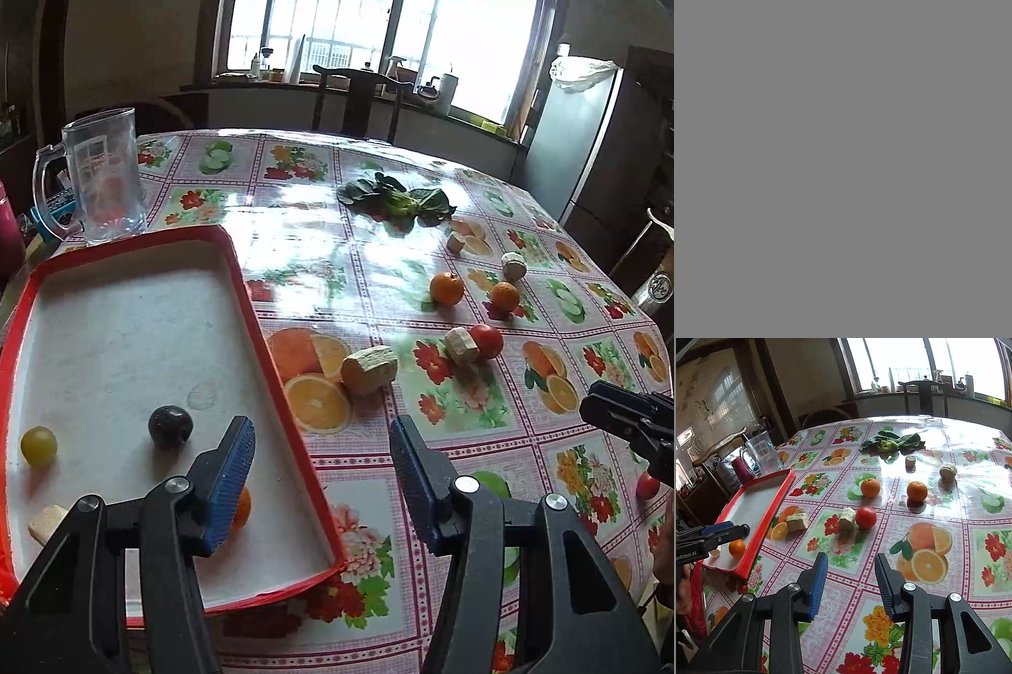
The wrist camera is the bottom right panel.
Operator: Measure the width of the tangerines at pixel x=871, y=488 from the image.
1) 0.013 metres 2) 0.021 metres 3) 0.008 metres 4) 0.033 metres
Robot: 4
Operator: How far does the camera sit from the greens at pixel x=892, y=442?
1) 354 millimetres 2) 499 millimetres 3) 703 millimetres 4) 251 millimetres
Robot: 1
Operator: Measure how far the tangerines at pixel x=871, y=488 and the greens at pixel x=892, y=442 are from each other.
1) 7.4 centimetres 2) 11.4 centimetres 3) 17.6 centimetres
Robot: 3
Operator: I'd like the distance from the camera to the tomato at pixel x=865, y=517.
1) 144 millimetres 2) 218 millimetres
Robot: 2
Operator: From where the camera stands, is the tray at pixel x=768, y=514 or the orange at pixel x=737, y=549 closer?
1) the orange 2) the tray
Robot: 1
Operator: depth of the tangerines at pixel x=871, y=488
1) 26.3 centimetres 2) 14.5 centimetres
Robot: 1
